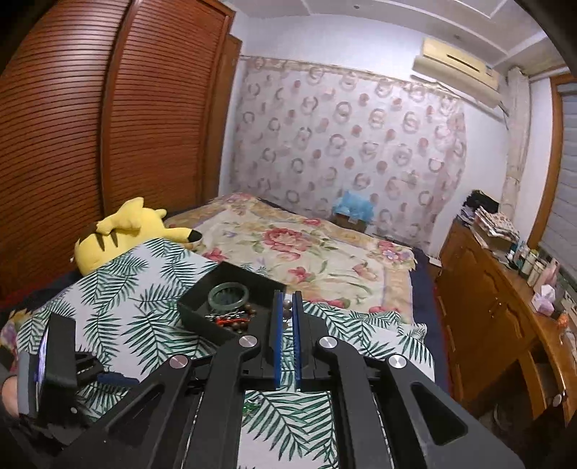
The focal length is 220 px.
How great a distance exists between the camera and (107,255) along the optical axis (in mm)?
565

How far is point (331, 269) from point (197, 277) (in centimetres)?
74.0

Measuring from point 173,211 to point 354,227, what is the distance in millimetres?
1410

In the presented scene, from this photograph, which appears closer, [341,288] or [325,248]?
[341,288]

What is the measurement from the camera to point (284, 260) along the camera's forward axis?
40.72 inches

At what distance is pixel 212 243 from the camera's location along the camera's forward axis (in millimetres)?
1030

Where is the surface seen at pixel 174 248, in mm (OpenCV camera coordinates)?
(-269, 12, 482)

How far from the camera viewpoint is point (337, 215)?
194.1 cm

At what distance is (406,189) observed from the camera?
1.769 m

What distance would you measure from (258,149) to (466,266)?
7.175 feet

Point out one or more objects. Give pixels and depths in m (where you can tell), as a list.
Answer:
- floral bed (307, 249): 1.168 m
- green bangle (229, 294)
- wooden dresser (505, 307)
- yellow plush toy (119, 235): 0.629 m

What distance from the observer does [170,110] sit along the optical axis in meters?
0.902

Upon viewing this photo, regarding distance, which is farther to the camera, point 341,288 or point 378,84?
point 378,84

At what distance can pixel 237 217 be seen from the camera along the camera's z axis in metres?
1.348

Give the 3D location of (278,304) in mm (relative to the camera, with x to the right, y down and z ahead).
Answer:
(-4, 31, 110)

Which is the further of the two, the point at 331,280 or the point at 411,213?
the point at 411,213

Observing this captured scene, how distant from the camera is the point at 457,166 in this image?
4.870ft

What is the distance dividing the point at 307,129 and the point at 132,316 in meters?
2.036
